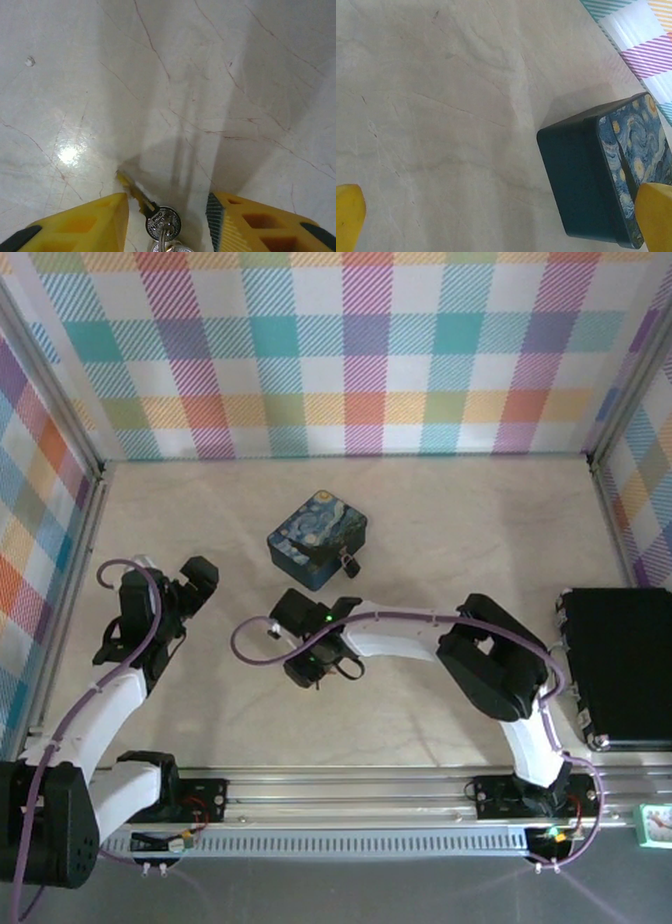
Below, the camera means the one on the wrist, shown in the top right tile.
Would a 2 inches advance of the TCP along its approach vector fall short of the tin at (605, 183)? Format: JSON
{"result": true}
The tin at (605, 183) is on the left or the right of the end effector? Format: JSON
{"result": "right"}
